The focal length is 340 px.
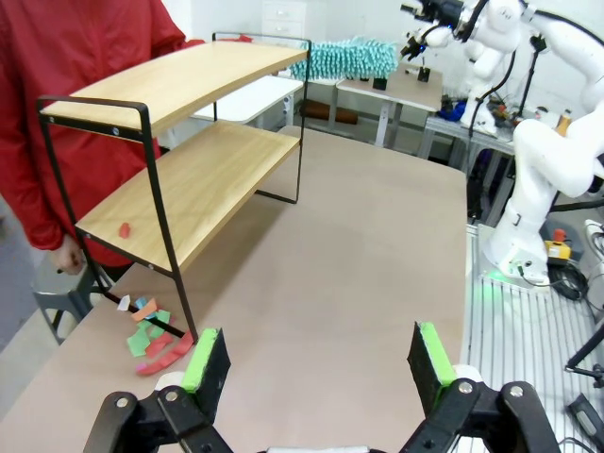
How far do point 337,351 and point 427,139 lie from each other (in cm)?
167.8

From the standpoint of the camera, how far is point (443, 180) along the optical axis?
36.14 inches

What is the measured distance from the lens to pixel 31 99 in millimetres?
416

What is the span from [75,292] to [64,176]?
75.2 centimetres

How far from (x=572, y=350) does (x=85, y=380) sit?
1.04 meters

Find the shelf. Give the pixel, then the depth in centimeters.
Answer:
(184,174), 54.0 centimeters

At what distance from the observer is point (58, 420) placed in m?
0.34

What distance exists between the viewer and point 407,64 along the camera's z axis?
2.61 meters

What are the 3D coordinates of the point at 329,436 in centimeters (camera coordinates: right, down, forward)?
(3.0, 26.6, 39.4)

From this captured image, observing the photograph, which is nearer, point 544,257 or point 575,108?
point 544,257

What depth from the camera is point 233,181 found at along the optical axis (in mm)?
529

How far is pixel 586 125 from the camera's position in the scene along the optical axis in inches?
23.04

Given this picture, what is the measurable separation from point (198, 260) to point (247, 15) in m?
2.13

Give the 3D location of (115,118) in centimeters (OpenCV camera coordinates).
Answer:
(-18.0, -10.8, 27.6)

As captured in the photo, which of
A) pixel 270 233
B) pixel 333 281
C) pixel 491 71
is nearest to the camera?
pixel 333 281

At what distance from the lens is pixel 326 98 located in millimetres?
3519

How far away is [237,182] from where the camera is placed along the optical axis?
20.88 inches
